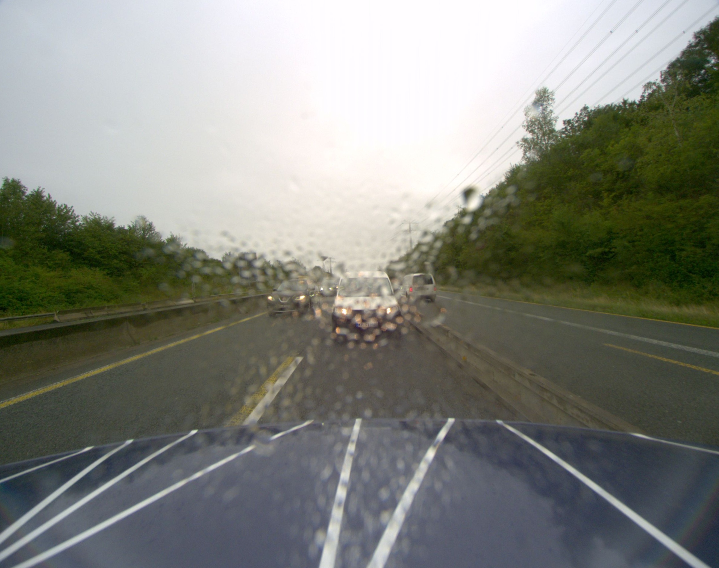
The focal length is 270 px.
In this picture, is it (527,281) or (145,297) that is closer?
(527,281)

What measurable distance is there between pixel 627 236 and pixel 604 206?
15.7 ft

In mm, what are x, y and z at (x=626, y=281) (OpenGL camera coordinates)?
(13166, 112, -13523)

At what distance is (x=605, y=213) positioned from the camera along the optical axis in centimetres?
1714

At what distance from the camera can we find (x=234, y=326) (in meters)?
10.7

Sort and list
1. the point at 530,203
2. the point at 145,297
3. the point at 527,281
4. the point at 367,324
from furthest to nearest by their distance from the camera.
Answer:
the point at 145,297, the point at 530,203, the point at 527,281, the point at 367,324

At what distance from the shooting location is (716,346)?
18.9 ft

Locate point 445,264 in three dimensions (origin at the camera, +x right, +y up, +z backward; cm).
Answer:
(1305, 290, -4130)

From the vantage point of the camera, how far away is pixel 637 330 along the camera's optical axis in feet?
24.6

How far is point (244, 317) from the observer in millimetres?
13205

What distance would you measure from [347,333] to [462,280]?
30.2 metres

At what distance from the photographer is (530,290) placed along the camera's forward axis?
19.6 metres

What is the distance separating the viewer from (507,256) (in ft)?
77.5

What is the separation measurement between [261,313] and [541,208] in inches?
980

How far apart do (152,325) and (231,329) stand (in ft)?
7.75

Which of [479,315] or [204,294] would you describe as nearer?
[479,315]

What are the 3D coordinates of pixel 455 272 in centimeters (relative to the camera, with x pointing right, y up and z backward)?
(1297, 160, -3686)

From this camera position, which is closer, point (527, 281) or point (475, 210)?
point (527, 281)

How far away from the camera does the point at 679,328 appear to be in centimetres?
751

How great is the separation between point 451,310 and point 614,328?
6438 mm

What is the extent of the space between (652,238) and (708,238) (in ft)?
6.32

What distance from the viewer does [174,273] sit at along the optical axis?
46.3 m

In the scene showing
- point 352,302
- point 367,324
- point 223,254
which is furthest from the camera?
point 223,254
